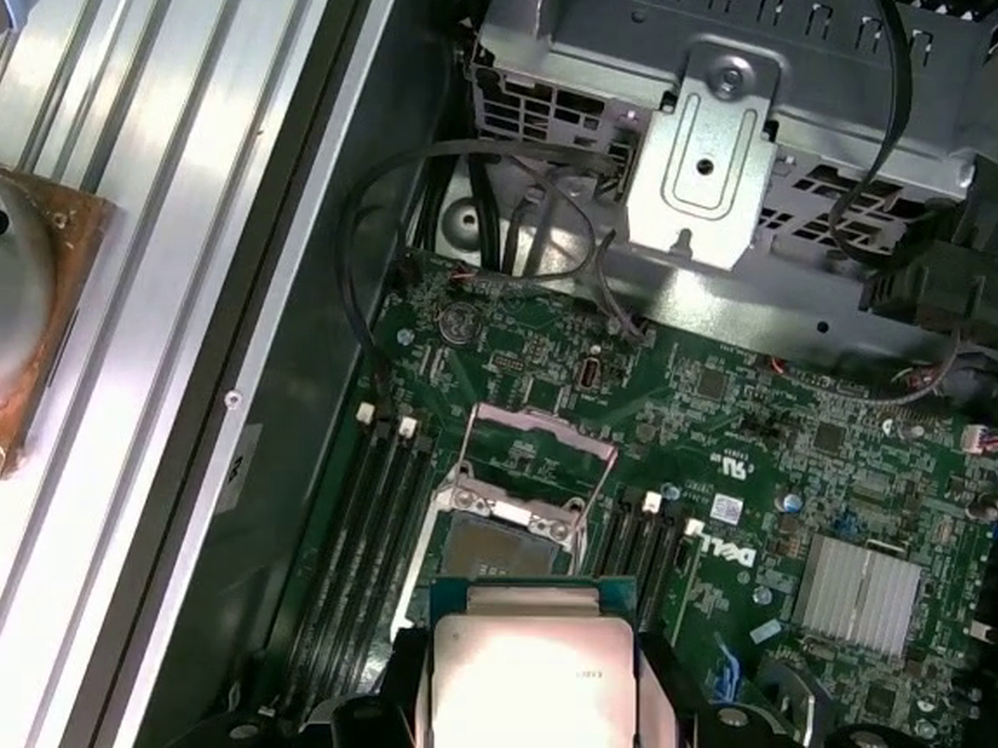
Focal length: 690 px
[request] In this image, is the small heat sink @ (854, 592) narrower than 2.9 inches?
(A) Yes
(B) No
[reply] A
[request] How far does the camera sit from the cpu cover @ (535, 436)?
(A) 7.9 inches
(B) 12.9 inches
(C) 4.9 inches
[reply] B
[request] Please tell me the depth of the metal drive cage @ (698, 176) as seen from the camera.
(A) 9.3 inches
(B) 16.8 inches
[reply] A
